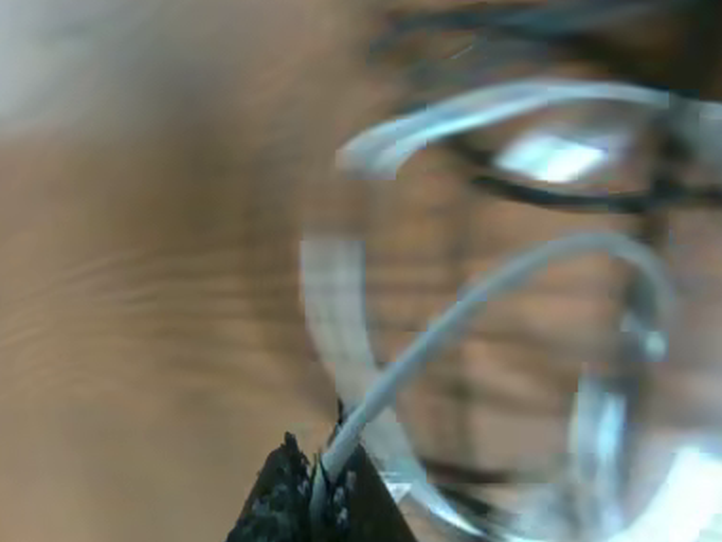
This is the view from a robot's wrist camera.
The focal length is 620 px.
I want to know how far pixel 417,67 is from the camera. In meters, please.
~0.195 m
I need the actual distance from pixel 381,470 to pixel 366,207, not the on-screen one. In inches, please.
~3.9 in
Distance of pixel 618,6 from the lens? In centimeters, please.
~15.4 cm
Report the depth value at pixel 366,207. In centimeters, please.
~21.9 cm
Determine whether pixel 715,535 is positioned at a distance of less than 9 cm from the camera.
no
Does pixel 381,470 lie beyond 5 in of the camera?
yes
